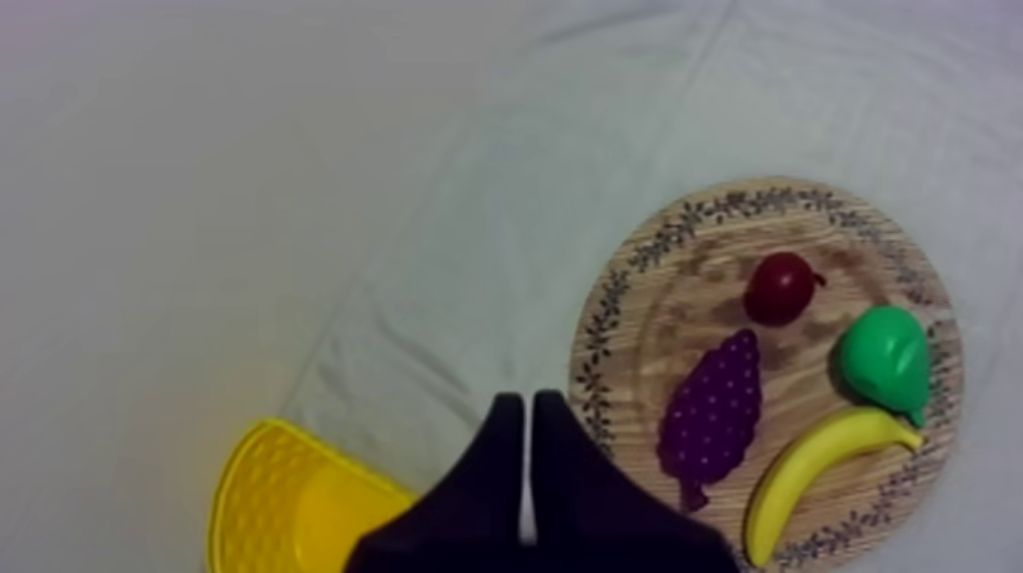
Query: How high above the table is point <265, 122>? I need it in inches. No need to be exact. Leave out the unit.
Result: 8
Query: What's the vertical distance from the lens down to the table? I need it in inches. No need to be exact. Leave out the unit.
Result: 19
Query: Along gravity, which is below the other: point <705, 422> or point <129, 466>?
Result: point <705, 422>
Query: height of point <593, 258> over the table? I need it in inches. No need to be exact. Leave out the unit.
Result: 0
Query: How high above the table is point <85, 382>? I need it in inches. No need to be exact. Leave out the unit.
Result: 9
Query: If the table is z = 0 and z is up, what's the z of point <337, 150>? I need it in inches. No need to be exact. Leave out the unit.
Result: 4
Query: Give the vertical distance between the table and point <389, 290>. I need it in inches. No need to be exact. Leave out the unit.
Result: 0
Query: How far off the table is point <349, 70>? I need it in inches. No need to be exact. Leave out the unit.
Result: 6
